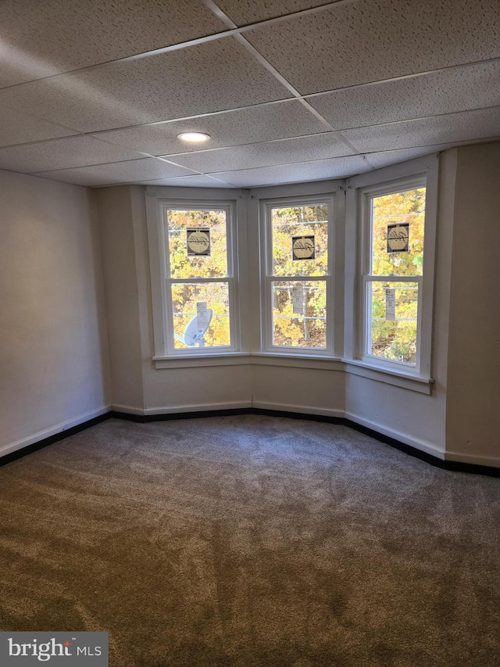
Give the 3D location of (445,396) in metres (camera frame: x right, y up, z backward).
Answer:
(1.49, -0.47, -3.14)

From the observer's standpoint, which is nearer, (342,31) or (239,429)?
(342,31)

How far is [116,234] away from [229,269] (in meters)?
1.19

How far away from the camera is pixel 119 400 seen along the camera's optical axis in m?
4.46

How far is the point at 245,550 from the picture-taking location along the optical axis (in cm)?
228

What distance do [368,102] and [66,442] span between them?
11.8 ft

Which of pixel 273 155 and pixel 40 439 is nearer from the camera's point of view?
pixel 273 155

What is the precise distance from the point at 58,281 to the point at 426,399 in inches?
133

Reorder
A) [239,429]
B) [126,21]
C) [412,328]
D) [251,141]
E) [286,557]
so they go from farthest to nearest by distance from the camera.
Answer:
[239,429] > [412,328] > [251,141] > [286,557] > [126,21]

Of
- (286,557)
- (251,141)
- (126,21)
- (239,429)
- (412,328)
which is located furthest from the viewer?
(239,429)

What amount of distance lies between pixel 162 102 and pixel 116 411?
333cm

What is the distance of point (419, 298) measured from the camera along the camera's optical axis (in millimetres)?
3332

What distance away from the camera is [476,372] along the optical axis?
9.94 ft

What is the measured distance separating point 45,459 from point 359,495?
8.38 ft

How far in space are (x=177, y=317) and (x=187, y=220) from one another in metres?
1.00

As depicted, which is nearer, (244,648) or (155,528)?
(244,648)

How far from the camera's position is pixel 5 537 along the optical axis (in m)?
2.42

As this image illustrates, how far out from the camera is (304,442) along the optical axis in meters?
3.74

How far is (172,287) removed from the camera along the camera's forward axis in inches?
169

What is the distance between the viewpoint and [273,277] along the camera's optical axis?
430 cm

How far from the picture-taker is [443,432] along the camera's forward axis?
10.4ft

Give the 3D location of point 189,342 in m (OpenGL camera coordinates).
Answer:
(-0.64, -0.09, -4.40)

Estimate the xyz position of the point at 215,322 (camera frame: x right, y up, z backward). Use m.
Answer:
(-0.37, 0.12, -4.42)
